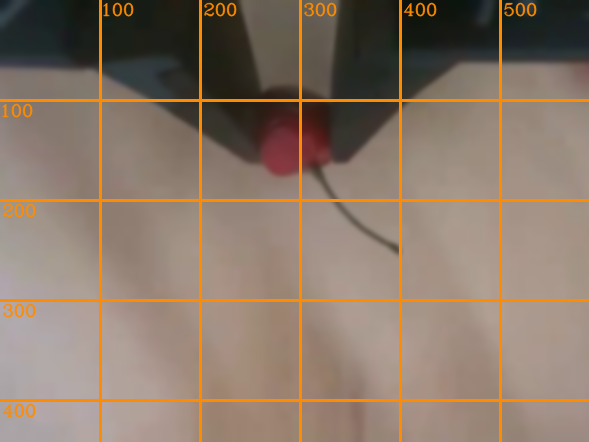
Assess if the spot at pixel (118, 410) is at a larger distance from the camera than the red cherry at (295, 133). yes
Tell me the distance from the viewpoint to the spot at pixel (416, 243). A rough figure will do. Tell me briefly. Roughly 13 centimeters.
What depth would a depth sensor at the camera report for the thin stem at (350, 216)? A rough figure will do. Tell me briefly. 12 centimeters.
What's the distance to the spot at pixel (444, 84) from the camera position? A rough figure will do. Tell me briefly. Looks like 12 centimeters.
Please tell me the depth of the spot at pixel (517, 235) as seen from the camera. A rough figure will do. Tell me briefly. It's about 13 centimeters away.
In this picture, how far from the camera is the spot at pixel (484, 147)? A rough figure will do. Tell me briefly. I'd estimate 12 centimeters.
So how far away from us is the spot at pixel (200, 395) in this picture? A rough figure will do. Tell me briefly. Somewhere near 13 centimeters.
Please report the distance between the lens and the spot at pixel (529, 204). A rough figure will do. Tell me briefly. Roughly 12 centimeters.
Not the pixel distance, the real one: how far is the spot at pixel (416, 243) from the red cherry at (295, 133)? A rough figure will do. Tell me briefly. Approximately 6 centimeters.
